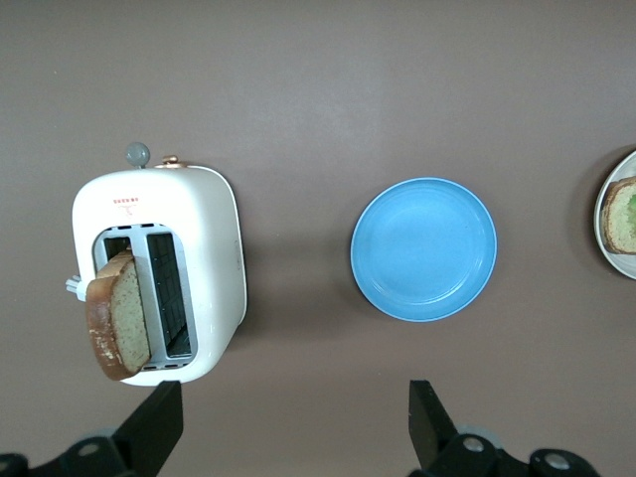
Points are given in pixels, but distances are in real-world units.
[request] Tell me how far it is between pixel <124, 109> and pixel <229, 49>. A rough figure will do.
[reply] 16 cm
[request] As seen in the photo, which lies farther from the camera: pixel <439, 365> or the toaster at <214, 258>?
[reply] Pixel <439, 365>
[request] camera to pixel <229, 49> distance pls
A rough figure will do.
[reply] 49 cm
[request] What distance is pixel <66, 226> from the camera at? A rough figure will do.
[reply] 52 cm
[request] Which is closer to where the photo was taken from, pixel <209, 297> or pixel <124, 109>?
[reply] Pixel <209, 297>
